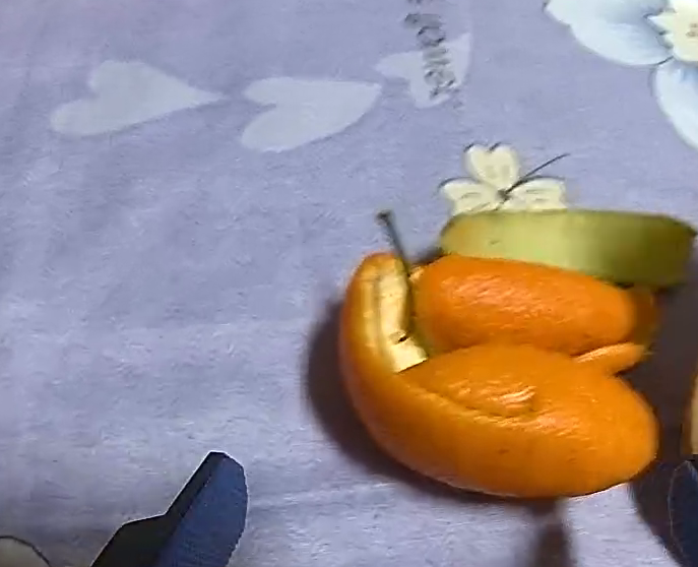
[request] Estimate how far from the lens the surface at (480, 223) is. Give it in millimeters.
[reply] approximately 168mm
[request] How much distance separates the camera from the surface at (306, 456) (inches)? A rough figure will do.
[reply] approximately 6in
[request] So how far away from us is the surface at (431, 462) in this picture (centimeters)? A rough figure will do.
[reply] approximately 13cm
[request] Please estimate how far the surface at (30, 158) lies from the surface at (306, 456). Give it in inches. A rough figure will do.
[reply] approximately 5in
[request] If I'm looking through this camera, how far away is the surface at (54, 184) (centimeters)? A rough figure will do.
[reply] approximately 18cm
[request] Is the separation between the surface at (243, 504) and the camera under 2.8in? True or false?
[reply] false
